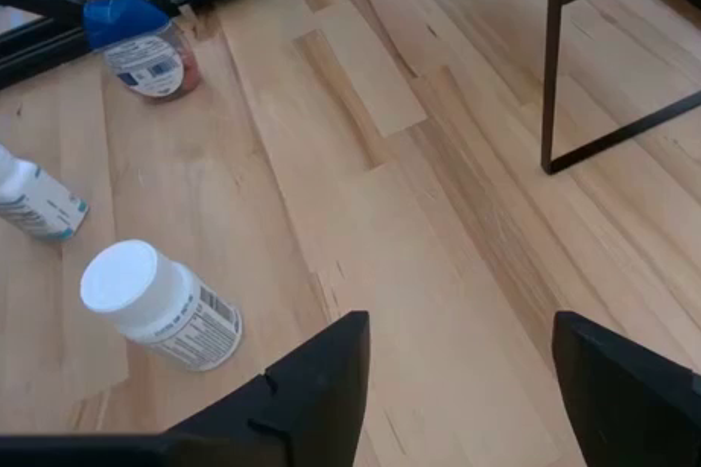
The width across the cap at pixel (131,282) works out to 48 mm.
